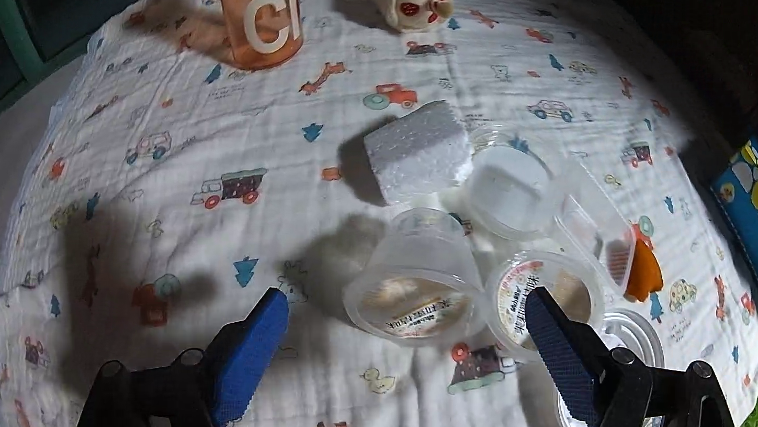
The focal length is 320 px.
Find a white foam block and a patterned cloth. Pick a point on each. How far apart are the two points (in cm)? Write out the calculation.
White foam block: at (420, 153), depth: about 18.9 cm
Patterned cloth: at (185, 184), depth: about 19.9 cm
Gap across the image: about 17.2 cm
Depth gap = 19.9 - 18.9 = 1.0 cm
Total distance = sqrt(gap across the image^2 + depth gap^2) = sqrt(17.2^2 + 1.0^2) = 17.2 cm
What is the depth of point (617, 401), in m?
0.05
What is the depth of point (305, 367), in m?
0.15
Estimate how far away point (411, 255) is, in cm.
13.3
